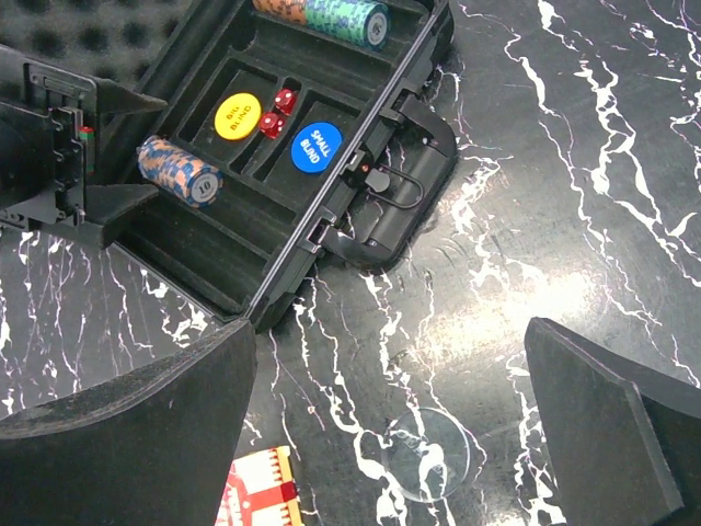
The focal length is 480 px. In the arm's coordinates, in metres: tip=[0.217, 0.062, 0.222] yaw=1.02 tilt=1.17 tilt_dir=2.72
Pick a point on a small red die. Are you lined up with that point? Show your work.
Small red die: at (286, 99)
Where the gripper would land if lowered straight down: (478, 370)
Gap right in the picture ≈ -0.154 m
Gap up in the picture ≈ 0.240 m
Picture right, in the arm's axes = (cos(yaw), sin(yaw)) = (cos(1.02), sin(1.02)) = (0.523, 0.852)
Picture up, in the arm's axes = (-sin(yaw), cos(yaw)) = (-0.852, 0.523)
Move = gap right × picture right + gap up × picture up = -0.154 × (0.523, 0.852) + 0.240 × (-0.852, 0.523) = (-0.285, -0.006) m
Target = tip + move = (0.217, 0.062) + (-0.285, -0.006) = (-0.068, 0.056) m
Distance to move = √((-0.285)² + (-0.006)²) = 0.285 m
Lined up (within 0.02 m)? 0.285 ≥ 0.02, so no
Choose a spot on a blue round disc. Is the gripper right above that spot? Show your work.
Blue round disc: at (318, 139)
Where the gripper would land if lowered straight down: (478, 370)
Gap right in the picture ≈ -0.127 m
Gap up in the picture ≈ 0.201 m
Picture right, in the arm's axes = (cos(yaw), sin(yaw)) = (cos(1.02), sin(1.02)) = (0.523, 0.852)
Picture up, in the arm's axes = (-sin(yaw), cos(yaw)) = (-0.852, 0.523)
Move = gap right × picture right + gap up × picture up = -0.127 × (0.523, 0.852) + 0.201 × (-0.852, 0.523) = (-0.238, -0.003) m
Target = tip + move = (0.217, 0.062) + (-0.238, -0.003) = (-0.021, 0.059) m
Distance to move = √((-0.238)² + (-0.003)²) = 0.238 m
Lined up (within 0.02 m)? 0.238 ≥ 0.02, so no
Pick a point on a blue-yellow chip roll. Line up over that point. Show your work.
Blue-yellow chip roll: at (173, 169)
Where the gripper would land if lowered straight down: (478, 370)
Gap right in the picture ≈ -0.246 m
Gap up in the picture ≈ 0.174 m
Picture right, in the arm's axes = (cos(yaw), sin(yaw)) = (cos(1.02), sin(1.02)) = (0.523, 0.852)
Picture up, in the arm's axes = (-sin(yaw), cos(yaw)) = (-0.852, 0.523)
Move = gap right × picture right + gap up × picture up = -0.246 × (0.523, 0.852) + 0.174 × (-0.852, 0.523) = (-0.277, -0.119) m
Target = tip + move = (0.217, 0.062) + (-0.277, -0.119) = (-0.060, -0.057) m
Distance to move = √((-0.277)² + (-0.119)²) = 0.301 m
Lined up before moving (within 0.02 m)? 0.301 ≥ 0.02, so no
